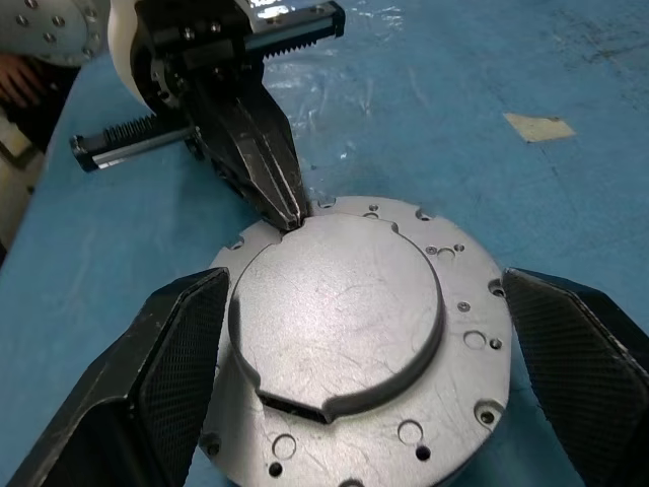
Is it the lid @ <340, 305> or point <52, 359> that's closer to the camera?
the lid @ <340, 305>
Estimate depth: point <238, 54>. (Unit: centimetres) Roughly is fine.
approximately 14 cm
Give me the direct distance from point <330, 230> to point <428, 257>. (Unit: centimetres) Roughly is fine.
approximately 3 cm
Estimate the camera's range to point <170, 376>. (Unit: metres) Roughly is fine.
approximately 0.07 m
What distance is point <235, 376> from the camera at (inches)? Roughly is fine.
approximately 4 in
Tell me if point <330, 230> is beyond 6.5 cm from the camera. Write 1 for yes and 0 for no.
1
